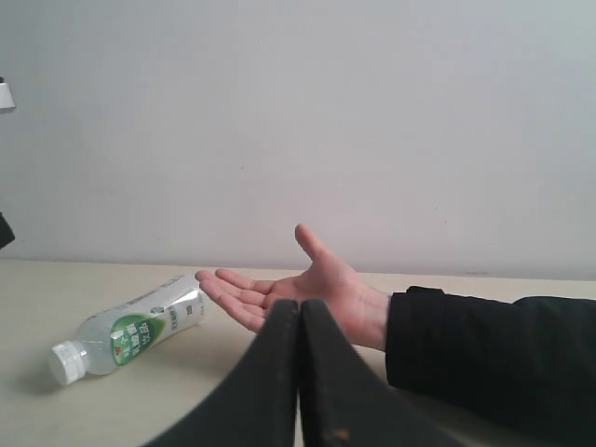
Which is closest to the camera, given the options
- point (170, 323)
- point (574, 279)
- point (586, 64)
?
point (170, 323)

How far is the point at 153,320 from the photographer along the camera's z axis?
0.49 m

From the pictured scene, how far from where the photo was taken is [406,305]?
37.7cm

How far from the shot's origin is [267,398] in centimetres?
7.3

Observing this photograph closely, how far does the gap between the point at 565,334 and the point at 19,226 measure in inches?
32.21

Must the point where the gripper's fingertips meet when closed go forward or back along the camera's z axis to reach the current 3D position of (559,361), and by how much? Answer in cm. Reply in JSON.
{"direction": "forward", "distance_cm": 19.1}

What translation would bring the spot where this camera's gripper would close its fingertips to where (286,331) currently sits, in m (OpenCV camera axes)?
(-0.002, -0.005, -0.023)

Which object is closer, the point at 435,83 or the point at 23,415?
the point at 23,415

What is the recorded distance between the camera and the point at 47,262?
776mm

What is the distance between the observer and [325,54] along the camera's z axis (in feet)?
2.07

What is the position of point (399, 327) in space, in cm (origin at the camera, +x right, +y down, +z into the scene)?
(8.2, 9.8, 36.8)

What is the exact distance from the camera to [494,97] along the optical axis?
2.033ft

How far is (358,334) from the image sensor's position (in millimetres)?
389

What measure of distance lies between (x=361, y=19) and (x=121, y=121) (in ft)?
1.26

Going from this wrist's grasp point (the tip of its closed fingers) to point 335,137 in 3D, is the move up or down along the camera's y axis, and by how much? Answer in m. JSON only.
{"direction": "up", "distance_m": 0.130}

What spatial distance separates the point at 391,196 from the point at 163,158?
1.167 feet

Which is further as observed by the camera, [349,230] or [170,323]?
[349,230]

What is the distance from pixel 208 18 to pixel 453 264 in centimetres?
50.9

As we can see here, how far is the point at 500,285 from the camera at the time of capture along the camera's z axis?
648 mm

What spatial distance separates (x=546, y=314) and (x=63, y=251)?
748 mm

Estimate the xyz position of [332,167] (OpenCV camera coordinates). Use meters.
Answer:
(0.054, -0.056, 0.684)

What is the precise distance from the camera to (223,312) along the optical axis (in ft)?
1.96

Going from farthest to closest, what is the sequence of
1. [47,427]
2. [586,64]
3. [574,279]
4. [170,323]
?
[574,279] → [586,64] → [170,323] → [47,427]

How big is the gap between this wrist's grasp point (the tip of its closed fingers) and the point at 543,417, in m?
0.28

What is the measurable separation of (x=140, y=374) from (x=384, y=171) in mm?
416

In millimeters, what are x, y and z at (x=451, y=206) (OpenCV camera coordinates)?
(228, 2, 679)

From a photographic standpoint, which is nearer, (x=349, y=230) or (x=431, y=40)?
(x=431, y=40)
